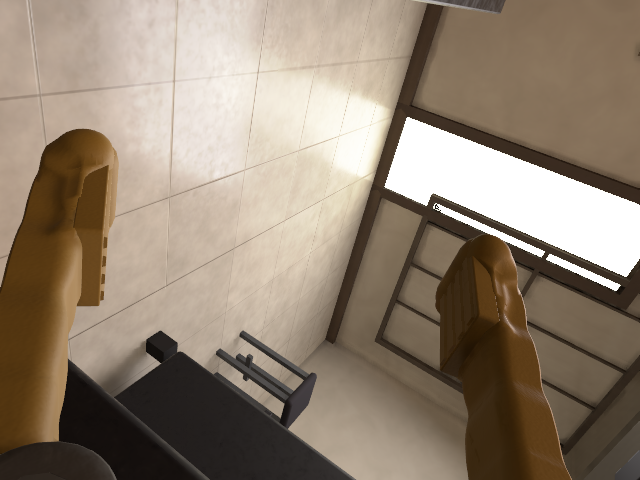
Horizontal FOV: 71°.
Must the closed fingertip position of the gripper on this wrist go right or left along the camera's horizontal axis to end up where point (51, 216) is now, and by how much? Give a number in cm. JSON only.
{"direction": "left", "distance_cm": 4.8}

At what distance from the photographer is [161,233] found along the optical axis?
2.202 m

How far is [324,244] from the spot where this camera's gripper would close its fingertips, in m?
4.057

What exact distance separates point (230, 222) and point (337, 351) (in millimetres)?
3393

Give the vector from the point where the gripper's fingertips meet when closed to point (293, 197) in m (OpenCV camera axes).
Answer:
(-0.184, -0.303, 3.091)

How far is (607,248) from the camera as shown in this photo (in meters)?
3.695

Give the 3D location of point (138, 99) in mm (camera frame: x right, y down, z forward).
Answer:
(-708, -548, 1742)

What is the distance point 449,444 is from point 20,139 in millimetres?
4844

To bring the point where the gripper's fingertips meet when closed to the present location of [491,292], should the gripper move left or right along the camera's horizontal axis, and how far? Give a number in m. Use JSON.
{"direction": "right", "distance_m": 0.052}

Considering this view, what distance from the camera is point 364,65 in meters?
3.242

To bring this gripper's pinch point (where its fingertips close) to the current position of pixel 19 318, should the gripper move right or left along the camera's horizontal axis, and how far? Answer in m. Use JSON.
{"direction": "left", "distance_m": 0.039}

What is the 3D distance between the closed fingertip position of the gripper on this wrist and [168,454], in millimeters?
883

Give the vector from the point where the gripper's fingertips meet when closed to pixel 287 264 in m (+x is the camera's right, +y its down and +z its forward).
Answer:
(-0.260, 0.206, 3.537)

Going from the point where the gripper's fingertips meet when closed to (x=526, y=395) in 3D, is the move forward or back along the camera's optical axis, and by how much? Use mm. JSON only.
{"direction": "back", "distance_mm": 45}

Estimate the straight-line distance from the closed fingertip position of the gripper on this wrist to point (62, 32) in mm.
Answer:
1624

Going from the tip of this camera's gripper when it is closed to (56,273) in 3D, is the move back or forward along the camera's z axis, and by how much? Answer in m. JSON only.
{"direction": "back", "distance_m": 0.055}

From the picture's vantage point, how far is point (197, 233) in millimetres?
2450

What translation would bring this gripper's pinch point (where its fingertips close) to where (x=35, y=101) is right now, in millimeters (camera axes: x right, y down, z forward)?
(-897, -436, 1284)

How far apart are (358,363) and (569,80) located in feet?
12.296

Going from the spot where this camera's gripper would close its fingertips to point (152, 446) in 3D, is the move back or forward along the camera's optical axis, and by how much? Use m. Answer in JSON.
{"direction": "forward", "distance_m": 0.729}
